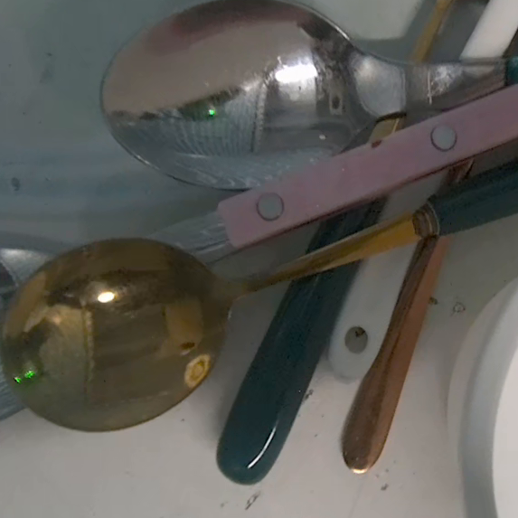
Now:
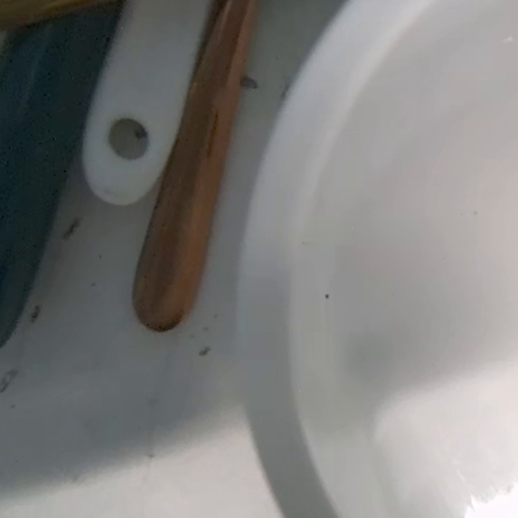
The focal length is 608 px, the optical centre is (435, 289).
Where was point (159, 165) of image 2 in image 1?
[374, 354]
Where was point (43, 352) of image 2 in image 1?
[279, 482]
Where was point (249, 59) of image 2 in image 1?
[433, 287]
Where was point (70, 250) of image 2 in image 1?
[306, 411]
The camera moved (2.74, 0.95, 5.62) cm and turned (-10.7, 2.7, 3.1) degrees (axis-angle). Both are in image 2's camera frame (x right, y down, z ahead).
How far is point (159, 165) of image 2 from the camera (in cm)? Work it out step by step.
In image 1: (374, 354)
Lens distortion: small, but non-square pixels can throw off triangulation
Depth ≈ 12.1 cm
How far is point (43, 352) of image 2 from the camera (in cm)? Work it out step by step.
In image 1: (279, 482)
Lens distortion: small, but non-square pixels can throw off triangulation
Depth ≈ 12.1 cm
